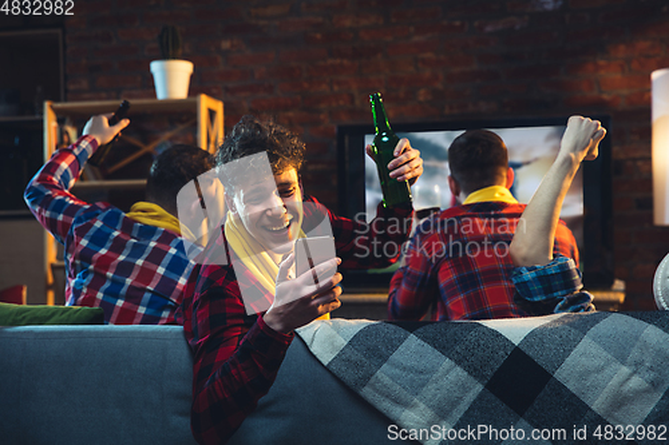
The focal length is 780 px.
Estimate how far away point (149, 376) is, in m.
1.57
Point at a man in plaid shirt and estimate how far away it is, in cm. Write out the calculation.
Location: (115, 237)
Edge pixels: (83, 130), (153, 322)
Apparent size = √((153 - 83)² + (322 - 130)²) = 204 px
Physical size ≈ 55.1 cm
Depth = focal length · physical size / apparent size = 780 · 55.1 / 204 = 210.7 cm
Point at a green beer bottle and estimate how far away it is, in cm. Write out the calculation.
Location: (387, 155)
Edge pixels: (375, 92), (396, 205)
Apparent size = √((396 - 375)² + (205 - 92)²) = 115 px
Physical size ≈ 27.9 cm
Depth = focal length · physical size / apparent size = 780 · 27.9 / 115 = 189.2 cm
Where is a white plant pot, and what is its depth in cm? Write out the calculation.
Location: (171, 78)
Edge pixels: (170, 60), (173, 98)
Apparent size = √((173 - 170)² + (98 - 60)²) = 38 px
Physical size ≈ 15.5 cm
Depth = focal length · physical size / apparent size = 780 · 15.5 / 38 = 318.2 cm
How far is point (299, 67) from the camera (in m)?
3.47
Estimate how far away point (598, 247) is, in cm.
306.5
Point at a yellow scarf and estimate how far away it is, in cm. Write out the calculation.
Location: (254, 253)
Edge pixels: (225, 221), (317, 318)
Apparent size = √((317 - 225)² + (318 - 221)²) = 134 px
Physical size ≈ 27.9 cm
Depth = focal length · physical size / apparent size = 780 · 27.9 / 134 = 162.4 cm
